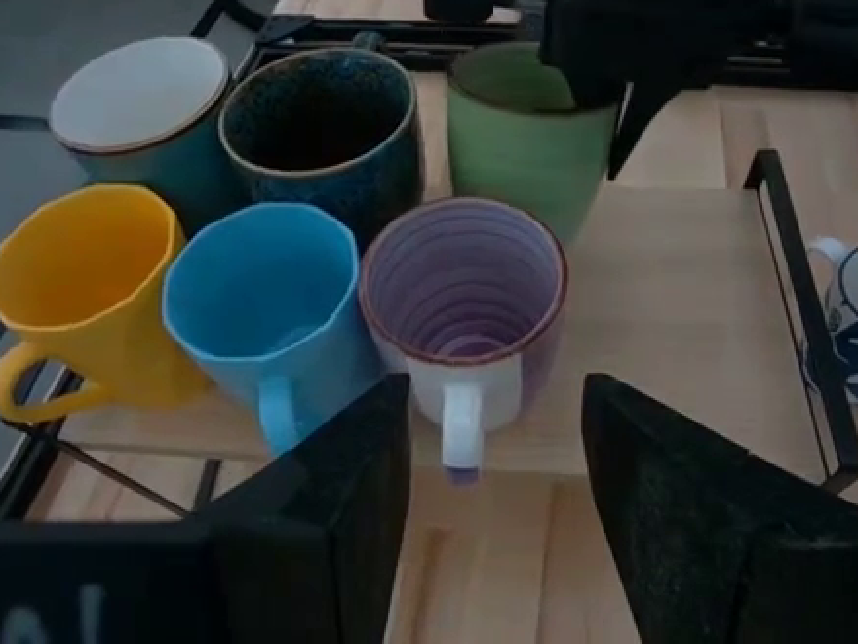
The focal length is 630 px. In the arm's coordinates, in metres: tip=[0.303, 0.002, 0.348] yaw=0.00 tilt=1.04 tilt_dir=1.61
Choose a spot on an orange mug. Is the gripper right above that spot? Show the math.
Orange mug: pixel (80, 293)
Going straight down, the gripper lands: below the image
Offset right in the image ~ -0.211 m
Offset up in the image ~ 0.153 m
Image right, in the arm's axes = (cos(yaw), sin(yaw)) = (cos(0.00), sin(0.00)) = (1.000, 0.000)
Image up, in the arm's axes = (-sin(yaw), cos(yaw)) = (0.000, 1.000)
Move = offset right * image right + offset up * image up = -0.211 * (1.000, 0.000) + 0.153 * (0.000, 1.000) = (-0.211, 0.153) m
Target = tip + move = (0.303, 0.002) + (-0.211, 0.153) = (0.092, 0.155) m
Length of the move = sqrt((-0.211)**2 + 0.153**2) = 0.261 m
Lined up (within 0.02 m)? 0.261 >= 0.02, so no
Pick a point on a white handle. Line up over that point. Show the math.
White handle: pixel (463, 426)
Going straight down, the gripper lands: below the image
Offset right in the image ~ -0.014 m
Offset up in the image ~ 0.062 m
Image right, in the arm's axes = (cos(yaw), sin(yaw)) = (cos(0.00), sin(0.00)) = (1.000, 0.000)
Image up, in the arm's axes = (-sin(yaw), cos(yaw)) = (0.000, 1.000)
Move = offset right * image right + offset up * image up = -0.014 * (1.000, 0.000) + 0.062 * (0.000, 1.000) = (-0.014, 0.062) m
Target = tip + move = (0.303, 0.002) + (-0.014, 0.062) = (0.289, 0.064) m
Length of the move = sqrt((-0.014)**2 + 0.062**2) = 0.064 m
Lined up to begin with (within 0.02 m)? 0.064 >= 0.02, so no
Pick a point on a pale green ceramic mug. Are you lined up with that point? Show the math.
Pale green ceramic mug: pixel (533, 137)
Going straight down, the gripper lands: below the image
Offset right in the image ~ 0.022 m
Offset up in the image ~ 0.188 m
Image right, in the arm's axes = (cos(yaw), sin(yaw)) = (cos(0.00), sin(0.00)) = (1.000, 0.000)
Image up, in the arm's axes = (-sin(yaw), cos(yaw)) = (0.000, 1.000)
Move = offset right * image right + offset up * image up = 0.022 * (1.000, 0.000) + 0.188 * (0.000, 1.000) = (0.022, 0.188) m
Target = tip + move = (0.303, 0.002) + (0.022, 0.188) = (0.325, 0.190) m
Length of the move = sqrt(0.022**2 + 0.188**2) = 0.189 m
Lined up (within 0.02 m)? 0.189 >= 0.02, so no
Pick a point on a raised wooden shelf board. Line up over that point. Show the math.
Raised wooden shelf board: pixel (679, 276)
Going straight down, the gripper lands: below the image
Offset right in the image ~ 0.112 m
Offset up in the image ~ 0.195 m
Image right, in the arm's axes = (cos(yaw), sin(yaw)) = (cos(0.00), sin(0.00)) = (1.000, 0.000)
Image up, in the arm's axes = (-sin(yaw), cos(yaw)) = (0.000, 1.000)
Move = offset right * image right + offset up * image up = 0.112 * (1.000, 0.000) + 0.195 * (0.000, 1.000) = (0.112, 0.195) m
Target = tip + move = (0.303, 0.002) + (0.112, 0.195) = (0.415, 0.197) m
Length of the move = sqrt(0.112**2 + 0.195**2) = 0.225 m
Lined up to begin with (within 0.02 m)? 0.225 >= 0.02, so no
